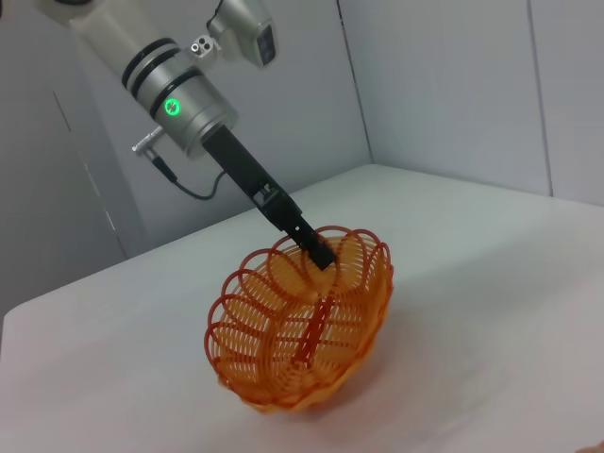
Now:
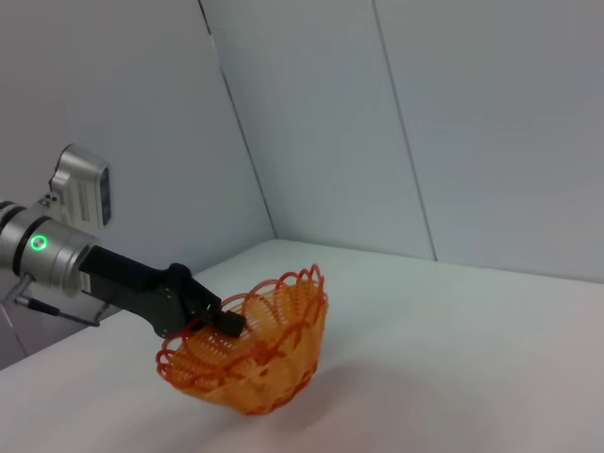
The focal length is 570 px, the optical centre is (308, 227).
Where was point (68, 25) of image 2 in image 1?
out of view
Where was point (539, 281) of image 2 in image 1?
out of view
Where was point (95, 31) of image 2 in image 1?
out of view
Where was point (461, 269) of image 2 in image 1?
[581, 207]
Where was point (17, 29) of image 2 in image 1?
out of view
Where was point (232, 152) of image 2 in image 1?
[336, 70]
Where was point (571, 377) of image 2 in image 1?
out of view
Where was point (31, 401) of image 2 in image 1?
[139, 297]
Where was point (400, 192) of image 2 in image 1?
[521, 119]
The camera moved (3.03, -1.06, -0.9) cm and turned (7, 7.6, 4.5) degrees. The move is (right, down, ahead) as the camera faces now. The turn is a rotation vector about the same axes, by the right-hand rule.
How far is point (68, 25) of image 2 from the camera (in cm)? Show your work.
Match in image 1: out of view, so can't triangulate
Estimated depth ~ 80.3 cm
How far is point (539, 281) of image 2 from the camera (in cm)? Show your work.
Match in image 1: out of view, so can't triangulate
Estimated depth ~ 54.6 cm
